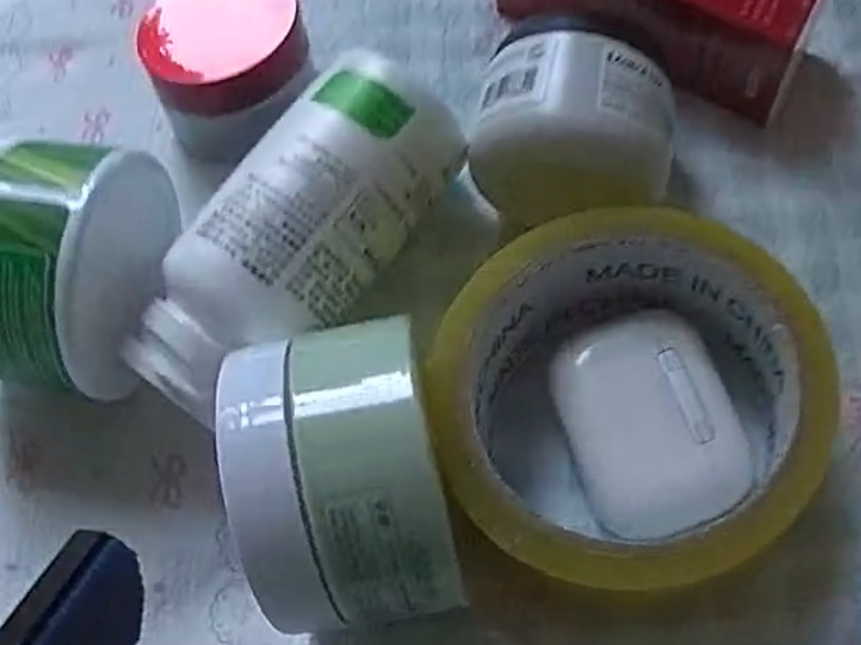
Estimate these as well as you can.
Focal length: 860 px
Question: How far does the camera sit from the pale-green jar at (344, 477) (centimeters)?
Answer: The range from the camera to the pale-green jar at (344, 477) is 16.0 cm.

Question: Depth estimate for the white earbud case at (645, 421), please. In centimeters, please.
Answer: Along the camera's viewing axis, the white earbud case at (645, 421) is 20.8 cm out.

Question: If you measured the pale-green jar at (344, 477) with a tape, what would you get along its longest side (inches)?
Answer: A ruler laid along the pale-green jar at (344, 477) would read about 2.5 in.

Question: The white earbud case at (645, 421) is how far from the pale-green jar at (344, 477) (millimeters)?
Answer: The estimated distance from the white earbud case at (645, 421) to the pale-green jar at (344, 477) is 82 mm.

